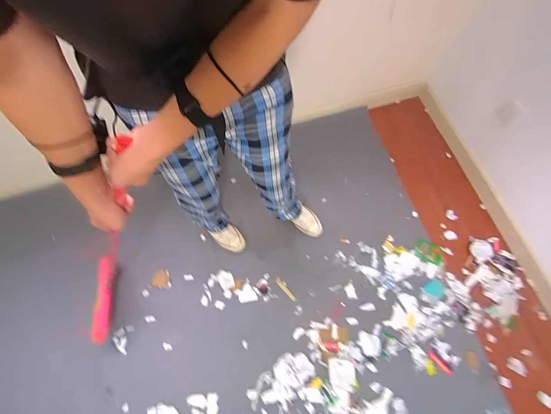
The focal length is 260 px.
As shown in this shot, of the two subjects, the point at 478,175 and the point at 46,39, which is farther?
the point at 478,175

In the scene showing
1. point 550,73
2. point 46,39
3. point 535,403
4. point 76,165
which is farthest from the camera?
point 535,403

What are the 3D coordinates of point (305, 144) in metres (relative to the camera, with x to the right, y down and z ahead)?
(0.166, -0.341, 1.453)

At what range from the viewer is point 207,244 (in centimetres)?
128.7

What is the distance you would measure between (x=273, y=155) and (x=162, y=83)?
1.130ft

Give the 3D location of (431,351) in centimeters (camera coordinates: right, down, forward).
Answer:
(67.3, 62.6, 114.4)

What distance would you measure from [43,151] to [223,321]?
3.273 feet

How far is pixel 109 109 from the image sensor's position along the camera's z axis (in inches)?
20.52

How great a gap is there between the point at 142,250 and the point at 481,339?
62.79 inches

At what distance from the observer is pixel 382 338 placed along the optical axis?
1.161 metres

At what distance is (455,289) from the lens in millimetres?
1215

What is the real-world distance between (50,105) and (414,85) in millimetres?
1666

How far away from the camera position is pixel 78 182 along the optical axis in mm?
426

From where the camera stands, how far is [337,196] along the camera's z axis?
1368 mm

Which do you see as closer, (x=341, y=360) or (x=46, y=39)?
(x=46, y=39)

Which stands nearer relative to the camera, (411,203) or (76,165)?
(76,165)

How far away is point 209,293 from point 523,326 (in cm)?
140.7

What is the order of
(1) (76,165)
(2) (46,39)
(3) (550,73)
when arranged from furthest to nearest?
(3) (550,73), (1) (76,165), (2) (46,39)

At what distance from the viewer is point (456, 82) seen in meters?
1.334

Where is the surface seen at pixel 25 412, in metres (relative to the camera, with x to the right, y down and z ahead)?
(-1.104, 0.906, 1.167)

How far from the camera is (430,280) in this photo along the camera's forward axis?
1227 millimetres

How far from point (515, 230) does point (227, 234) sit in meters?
1.358

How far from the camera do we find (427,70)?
1484 mm
